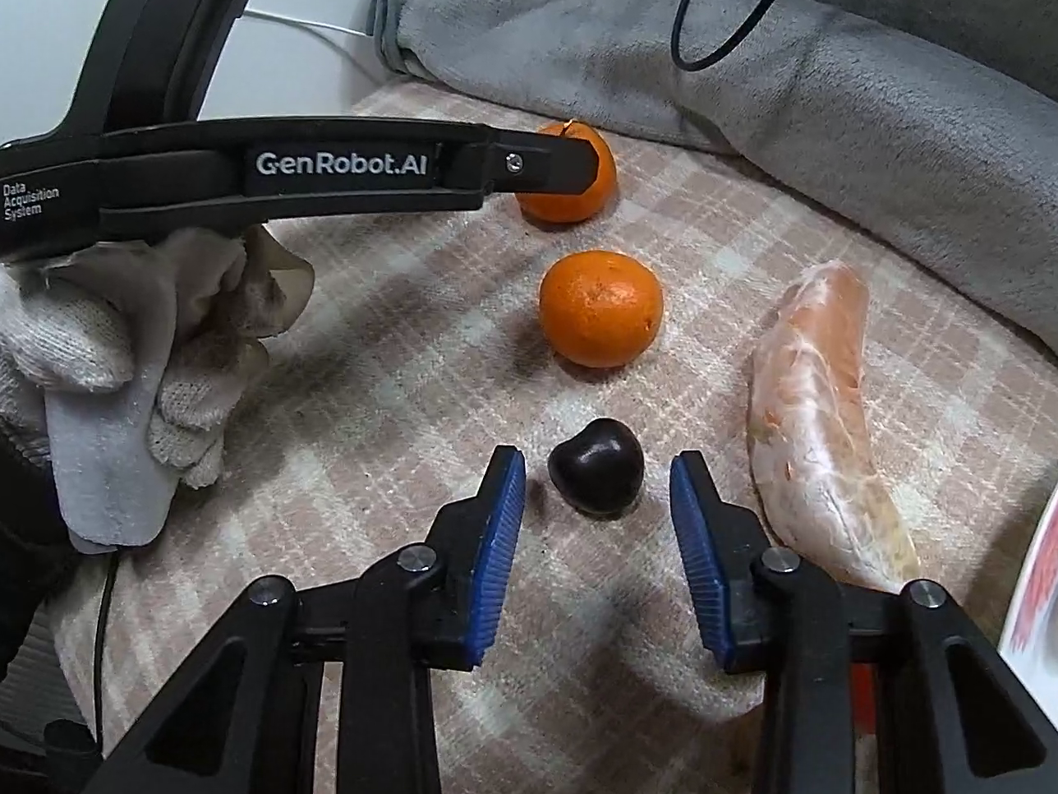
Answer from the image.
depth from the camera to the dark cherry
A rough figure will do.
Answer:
~122 mm
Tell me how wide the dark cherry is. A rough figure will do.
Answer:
~24 mm
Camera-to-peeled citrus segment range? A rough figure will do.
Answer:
~111 mm
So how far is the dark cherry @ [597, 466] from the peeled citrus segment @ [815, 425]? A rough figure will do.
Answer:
~54 mm
